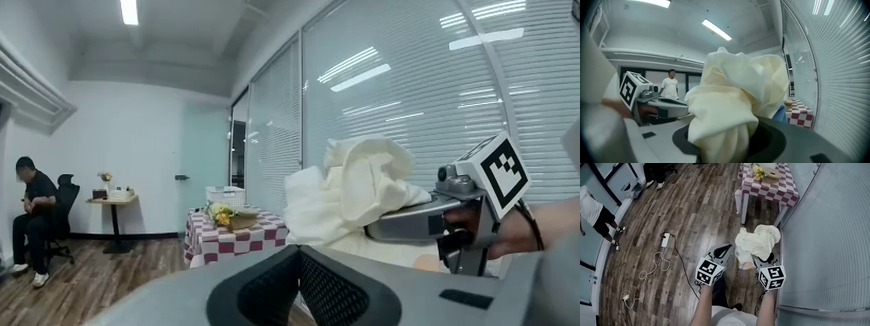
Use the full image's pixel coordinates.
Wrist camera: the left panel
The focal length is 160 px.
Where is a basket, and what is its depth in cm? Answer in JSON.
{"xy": [224, 197], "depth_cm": 106.1}
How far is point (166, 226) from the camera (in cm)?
208.7
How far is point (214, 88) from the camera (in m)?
2.594
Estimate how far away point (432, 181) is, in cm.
52.9
